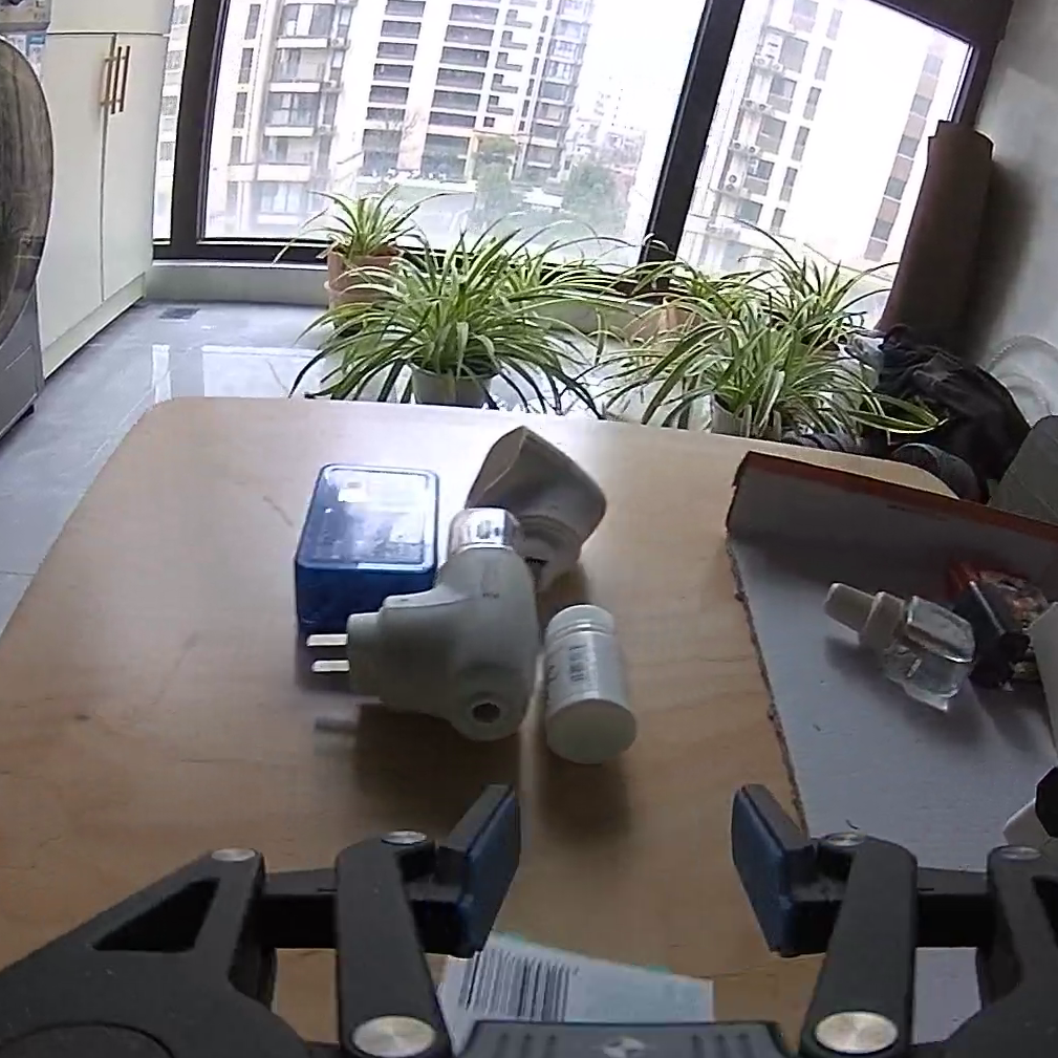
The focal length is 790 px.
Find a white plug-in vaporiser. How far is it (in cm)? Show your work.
Pixel: (454, 649)
Opposite edges: (414, 594), (521, 723)
Size in the image = √((521 − 414)² + (723 − 594)²) = 168 px
True size ≈ 5.7 cm
Distance from the camera = focal length × true size / size in the image = 790 × 5.7 / 168 = 26.8 cm
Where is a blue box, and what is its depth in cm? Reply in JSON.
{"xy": [367, 540], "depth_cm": 30.4}
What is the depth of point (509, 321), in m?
1.192
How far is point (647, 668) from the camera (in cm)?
33.2
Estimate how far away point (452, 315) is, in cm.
112.8
